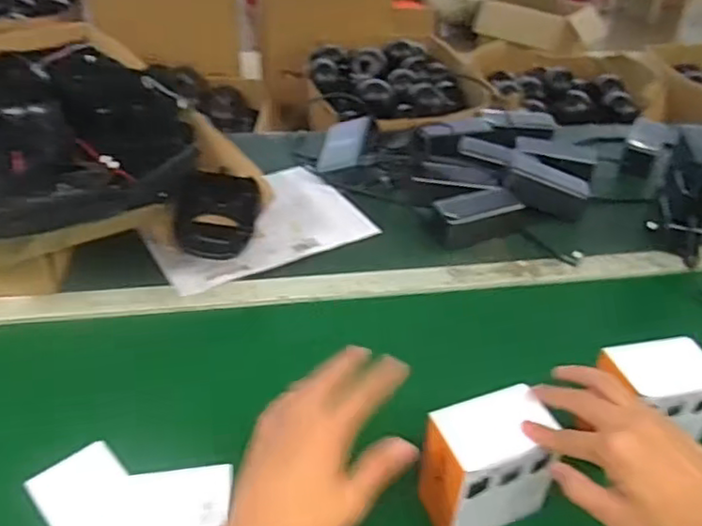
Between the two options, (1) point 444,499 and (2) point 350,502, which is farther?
(1) point 444,499

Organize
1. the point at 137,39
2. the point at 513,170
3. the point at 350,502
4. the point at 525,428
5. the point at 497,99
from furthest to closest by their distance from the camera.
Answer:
the point at 137,39
the point at 497,99
the point at 513,170
the point at 525,428
the point at 350,502

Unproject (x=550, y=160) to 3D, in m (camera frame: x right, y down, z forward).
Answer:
(0.319, -0.165, 1.007)

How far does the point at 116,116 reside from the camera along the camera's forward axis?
0.892 meters

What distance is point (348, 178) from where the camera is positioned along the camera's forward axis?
38.81 inches

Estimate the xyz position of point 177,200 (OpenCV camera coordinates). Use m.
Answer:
(-0.208, -0.076, 0.779)

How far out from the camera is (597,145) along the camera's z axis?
1140 mm

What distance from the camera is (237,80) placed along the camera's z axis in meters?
2.334

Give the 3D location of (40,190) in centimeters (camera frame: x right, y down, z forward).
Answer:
(-33.7, -8.0, 71.3)

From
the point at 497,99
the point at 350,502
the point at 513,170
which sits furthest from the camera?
the point at 497,99

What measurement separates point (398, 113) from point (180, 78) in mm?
747

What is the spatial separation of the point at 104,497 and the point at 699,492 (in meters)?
0.482

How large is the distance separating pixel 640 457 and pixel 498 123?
0.716 m

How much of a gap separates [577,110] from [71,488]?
6.082 feet

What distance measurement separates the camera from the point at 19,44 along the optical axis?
3.277 ft

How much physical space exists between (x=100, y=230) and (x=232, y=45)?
75.91 inches

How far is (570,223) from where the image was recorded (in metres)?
0.984

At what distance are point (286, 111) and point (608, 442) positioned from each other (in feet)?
5.351

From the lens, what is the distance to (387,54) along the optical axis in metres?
2.130

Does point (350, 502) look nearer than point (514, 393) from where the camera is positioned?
Yes

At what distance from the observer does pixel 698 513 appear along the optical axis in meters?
0.417

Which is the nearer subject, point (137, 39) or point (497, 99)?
point (497, 99)

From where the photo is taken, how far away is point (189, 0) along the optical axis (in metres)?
2.388
